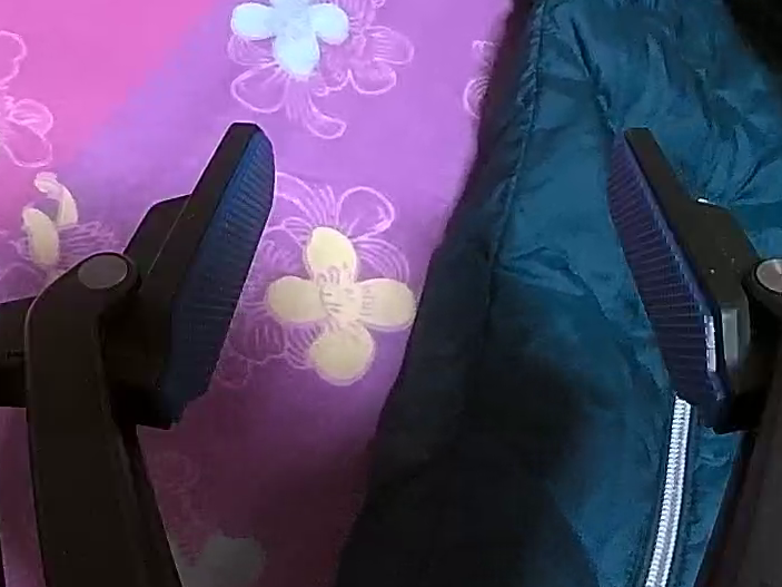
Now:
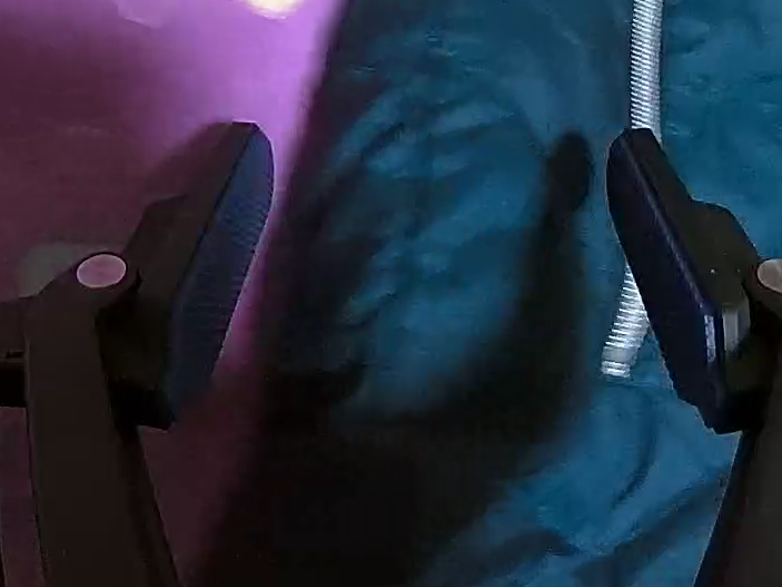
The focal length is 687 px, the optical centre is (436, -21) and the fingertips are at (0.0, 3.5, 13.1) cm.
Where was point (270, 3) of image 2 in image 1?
[338, 374]
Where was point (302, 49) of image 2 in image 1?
[362, 410]
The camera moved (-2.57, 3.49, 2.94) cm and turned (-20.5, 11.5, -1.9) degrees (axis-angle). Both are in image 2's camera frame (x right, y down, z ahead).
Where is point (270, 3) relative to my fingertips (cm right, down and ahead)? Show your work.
Same point in image 1: (338, 374)
Lens distortion: too large to triangulate
Depth ≈ 13.9 cm
Right of the camera = (x - centre x) × depth / focal length = (270 - 436) × 13.9 / 687 = -3.4 cm
Down from the camera = (y - centre y) × depth / focal length = (3 - (-21)) × 13.9 / 687 = 0.5 cm
From the fingertips = (right, down, depth) - fingertips = (-3.4, 0.5, 13.9) - (0.0, 3.5, 13.1) = (-3.4, -3.0, 0.8) cm
Between the fingers? no
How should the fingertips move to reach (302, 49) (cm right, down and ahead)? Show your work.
Same point in image 1: (362, 410)
Lens distortion: too large to triangulate
Depth ≈ 14.0 cm
Right of the camera = (x - centre x) × depth / focal length = (302 - 436) × 14.0 / 687 = -2.7 cm
Down from the camera = (y - centre y) × depth / focal length = (49 - (-21)) × 14.0 / 687 = 1.4 cm
From the fingertips = (right, down, depth) - fingertips = (-2.7, 1.4, 14.0) - (0.0, 3.5, 13.1) = (-2.7, -2.1, 0.9) cm
Between the fingers? maybe
